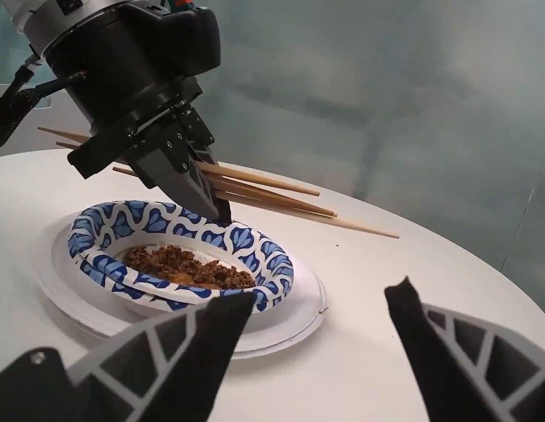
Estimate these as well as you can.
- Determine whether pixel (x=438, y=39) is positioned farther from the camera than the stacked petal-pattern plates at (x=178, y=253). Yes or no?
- yes
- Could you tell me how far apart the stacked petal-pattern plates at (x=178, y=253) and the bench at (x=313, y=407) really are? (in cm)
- Somewhere around 18.9 cm.
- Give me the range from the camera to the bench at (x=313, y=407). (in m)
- Close to 0.242 m.
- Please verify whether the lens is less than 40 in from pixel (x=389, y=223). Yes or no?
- yes
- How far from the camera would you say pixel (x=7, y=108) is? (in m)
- Approximately 0.210 m.
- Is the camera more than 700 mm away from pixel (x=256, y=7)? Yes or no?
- yes
